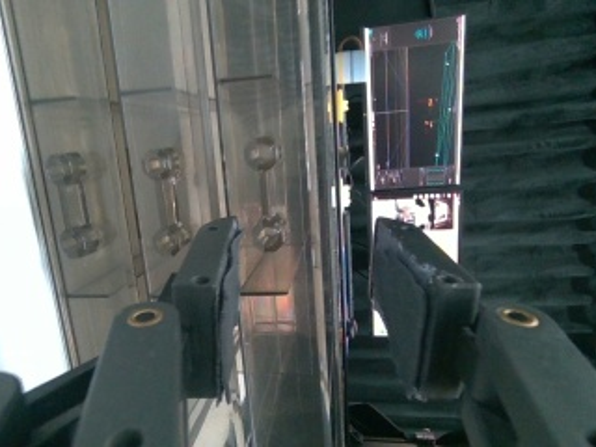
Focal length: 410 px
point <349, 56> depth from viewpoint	1.191 m
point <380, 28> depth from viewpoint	1.495 m
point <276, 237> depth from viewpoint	0.116 m
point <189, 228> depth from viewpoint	0.133 m
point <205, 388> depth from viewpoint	0.073 m
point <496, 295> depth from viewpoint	2.050 m
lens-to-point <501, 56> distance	1.847 m
